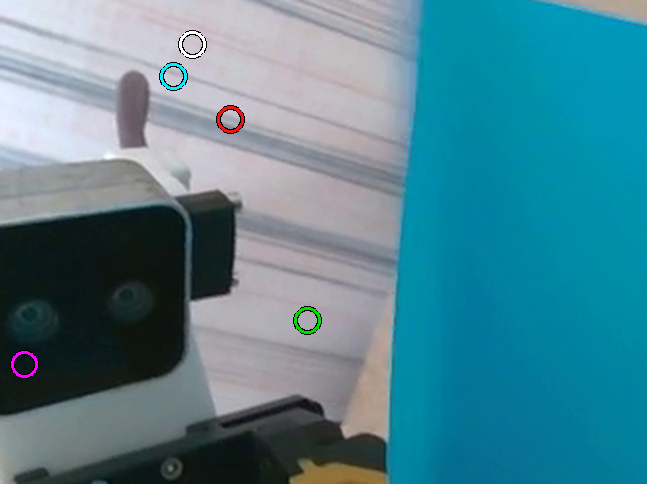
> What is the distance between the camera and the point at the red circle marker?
0.642 m
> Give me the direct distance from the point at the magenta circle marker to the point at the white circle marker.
0.503 m
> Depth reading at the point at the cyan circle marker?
0.626 m
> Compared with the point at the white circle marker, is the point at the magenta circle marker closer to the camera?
yes
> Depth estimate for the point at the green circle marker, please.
0.710 m
